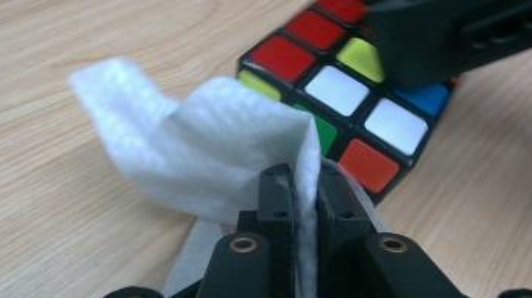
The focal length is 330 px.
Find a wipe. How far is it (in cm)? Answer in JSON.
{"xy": [191, 147], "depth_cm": 8.6}
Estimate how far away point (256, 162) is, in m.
0.09
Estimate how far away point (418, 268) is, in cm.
5.5
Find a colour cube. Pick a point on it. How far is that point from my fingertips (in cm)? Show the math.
Where the fingertips would meet: pixel (295, 204), depth ≈ 11.4 cm
Colour cube: pixel (311, 66), depth ≈ 10.0 cm
Ahead = object depth - fingertip depth = 10.0 - 11.4 = -1.4 cm
Right of the fingertips ≈ 0.4 cm
Down from the fingertips ≈ -4.2 cm
Straight-line distance = sqrt(ahead^2 + right^2 + down^2) = sqrt((-1.4)^2 + 0.4^2 + (-4.2)^2) = 4.4 cm
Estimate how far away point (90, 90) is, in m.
0.09
